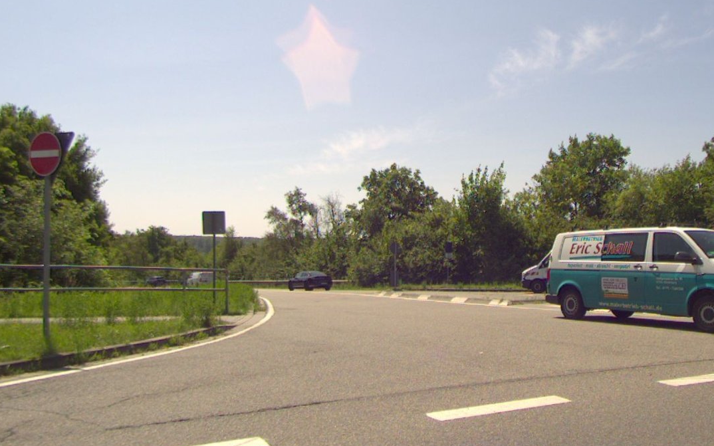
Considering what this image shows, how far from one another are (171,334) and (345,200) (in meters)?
46.5

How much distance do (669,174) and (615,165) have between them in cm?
517

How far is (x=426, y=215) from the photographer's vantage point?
45274mm

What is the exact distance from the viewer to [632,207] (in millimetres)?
37935

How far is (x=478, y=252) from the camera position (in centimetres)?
4209

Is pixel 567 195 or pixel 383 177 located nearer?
pixel 567 195

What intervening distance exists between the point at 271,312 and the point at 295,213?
56.9 metres

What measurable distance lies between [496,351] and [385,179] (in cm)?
4704

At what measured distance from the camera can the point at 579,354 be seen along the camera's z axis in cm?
832

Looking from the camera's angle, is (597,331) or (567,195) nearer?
(597,331)

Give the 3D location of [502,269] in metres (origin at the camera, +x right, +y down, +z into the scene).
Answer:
(9.03, 2.78, 39.85)

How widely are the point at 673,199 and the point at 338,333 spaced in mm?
32591

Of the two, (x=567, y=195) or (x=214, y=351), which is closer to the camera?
(x=214, y=351)

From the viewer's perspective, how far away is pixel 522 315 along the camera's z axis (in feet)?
45.3

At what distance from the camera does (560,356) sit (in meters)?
8.01

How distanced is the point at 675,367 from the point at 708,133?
4107 centimetres

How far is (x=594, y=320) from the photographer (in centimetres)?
1260

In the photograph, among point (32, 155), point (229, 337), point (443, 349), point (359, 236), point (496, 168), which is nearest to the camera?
point (443, 349)

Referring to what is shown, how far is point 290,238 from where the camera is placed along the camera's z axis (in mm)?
69808

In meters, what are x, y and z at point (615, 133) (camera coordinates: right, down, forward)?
(18.41, -6.09, 45.35)

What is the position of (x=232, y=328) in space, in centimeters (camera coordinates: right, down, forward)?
(-221, 182, 1189)

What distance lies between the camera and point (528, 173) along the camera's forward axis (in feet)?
144

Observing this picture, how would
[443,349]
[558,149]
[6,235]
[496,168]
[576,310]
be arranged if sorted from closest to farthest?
[443,349] → [576,310] → [6,235] → [496,168] → [558,149]
